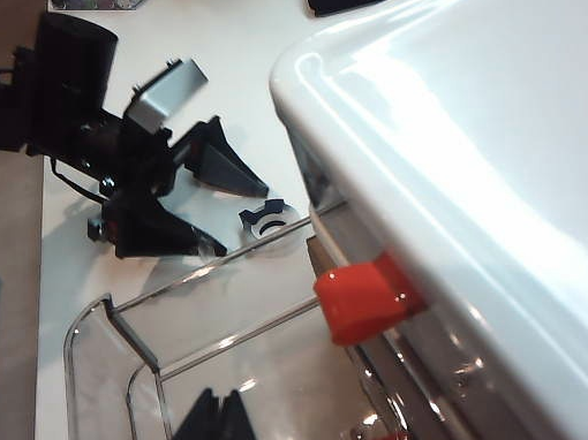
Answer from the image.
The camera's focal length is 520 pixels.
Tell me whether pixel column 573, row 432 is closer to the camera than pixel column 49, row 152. yes
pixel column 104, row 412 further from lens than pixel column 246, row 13 no
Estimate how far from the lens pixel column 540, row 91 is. Maybe 0.115 m.
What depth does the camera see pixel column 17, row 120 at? About 0.411 m.
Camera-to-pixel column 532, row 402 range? I'd estimate 0.077 m.
